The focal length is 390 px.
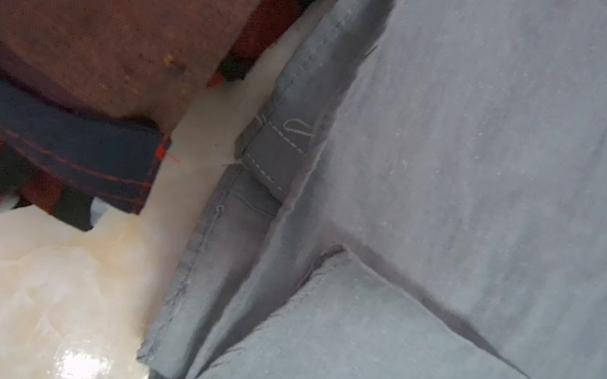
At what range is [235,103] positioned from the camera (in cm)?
17.0

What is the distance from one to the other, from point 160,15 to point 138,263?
0.364 ft

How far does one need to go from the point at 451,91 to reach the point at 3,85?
0.17 metres

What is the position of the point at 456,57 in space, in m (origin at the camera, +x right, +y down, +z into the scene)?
(0.064, -0.052, 0.183)

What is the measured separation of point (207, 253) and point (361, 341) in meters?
0.08

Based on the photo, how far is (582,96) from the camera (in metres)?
0.20

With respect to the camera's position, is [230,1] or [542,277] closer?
[230,1]

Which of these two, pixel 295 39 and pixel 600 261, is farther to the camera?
pixel 600 261

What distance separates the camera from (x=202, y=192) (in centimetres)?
16.8

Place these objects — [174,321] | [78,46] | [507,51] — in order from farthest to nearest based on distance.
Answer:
[507,51] > [174,321] > [78,46]

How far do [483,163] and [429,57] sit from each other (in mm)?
51

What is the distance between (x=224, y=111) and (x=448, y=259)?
0.386ft

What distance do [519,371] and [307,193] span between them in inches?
5.34

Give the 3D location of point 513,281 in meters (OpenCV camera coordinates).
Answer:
(0.097, 0.041, 0.194)

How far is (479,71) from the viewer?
18.7cm

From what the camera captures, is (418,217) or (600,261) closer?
(418,217)

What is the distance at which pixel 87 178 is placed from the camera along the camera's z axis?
92mm

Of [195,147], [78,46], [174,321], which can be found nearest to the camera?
[78,46]

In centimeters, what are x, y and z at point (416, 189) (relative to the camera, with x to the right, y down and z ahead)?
(4.8, 0.1, 18.0)

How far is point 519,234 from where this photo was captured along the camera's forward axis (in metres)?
0.19

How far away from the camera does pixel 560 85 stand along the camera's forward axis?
0.649 ft

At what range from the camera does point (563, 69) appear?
0.20m

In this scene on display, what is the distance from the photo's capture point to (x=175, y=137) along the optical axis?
0.540 feet
